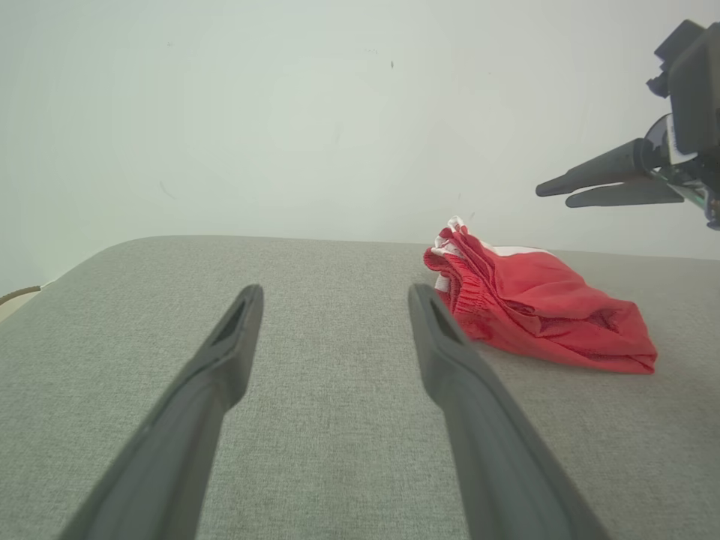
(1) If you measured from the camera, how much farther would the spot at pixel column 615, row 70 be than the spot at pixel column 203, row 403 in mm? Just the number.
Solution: 566
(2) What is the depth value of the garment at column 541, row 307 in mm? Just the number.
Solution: 286
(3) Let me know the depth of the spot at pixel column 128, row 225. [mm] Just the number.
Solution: 684
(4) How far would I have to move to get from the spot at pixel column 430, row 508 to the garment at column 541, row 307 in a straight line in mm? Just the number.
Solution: 169
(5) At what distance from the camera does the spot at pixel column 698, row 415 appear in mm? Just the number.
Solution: 271
